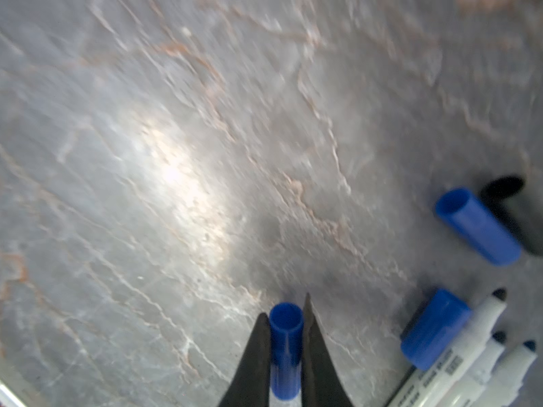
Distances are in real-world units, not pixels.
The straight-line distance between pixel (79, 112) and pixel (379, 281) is 14.6cm.
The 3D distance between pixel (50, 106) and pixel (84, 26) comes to 3.3cm.
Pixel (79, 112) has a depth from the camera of 9.5cm.
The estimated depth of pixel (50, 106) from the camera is 9.5cm.
